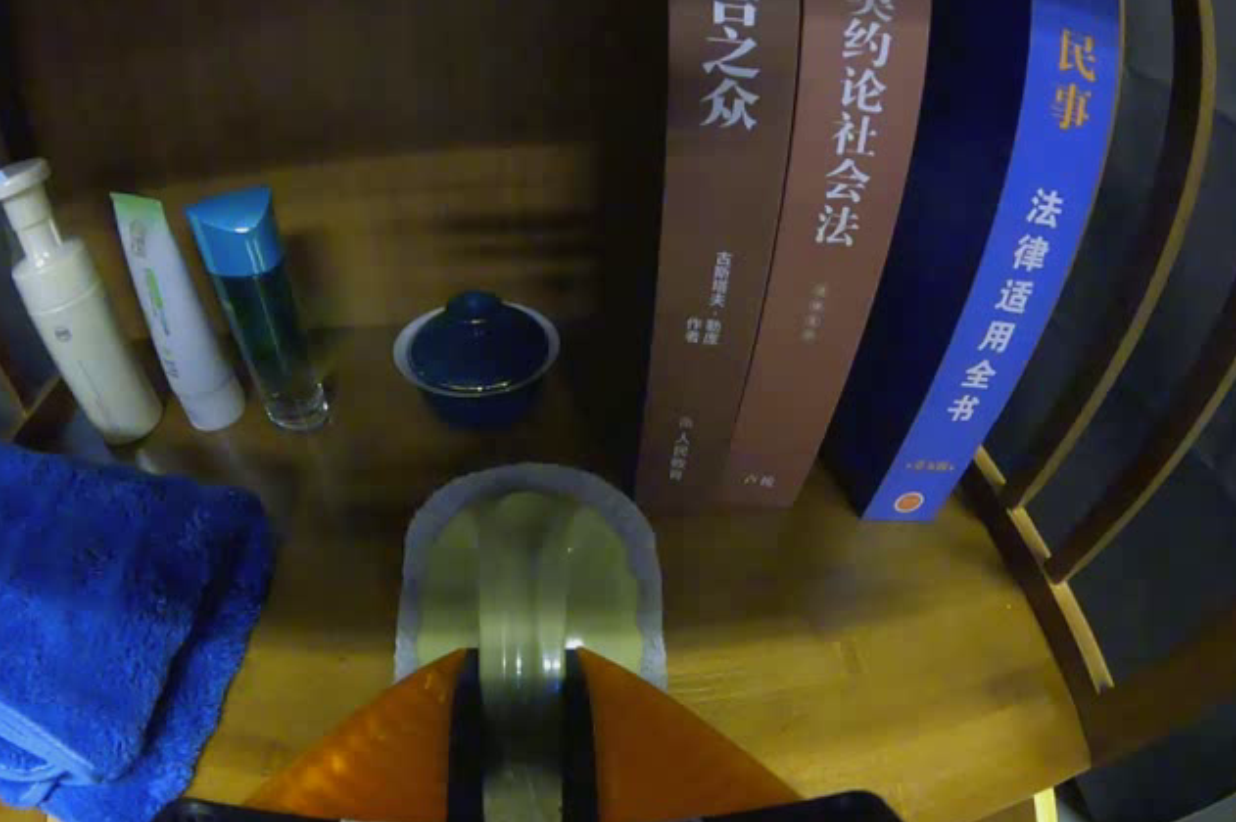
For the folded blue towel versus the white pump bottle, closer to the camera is the folded blue towel.
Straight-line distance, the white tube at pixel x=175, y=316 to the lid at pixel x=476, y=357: 14.8 cm.
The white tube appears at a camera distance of 27.2 cm.
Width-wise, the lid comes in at 6.7 cm.
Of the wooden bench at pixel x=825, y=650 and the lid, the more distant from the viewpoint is the lid.
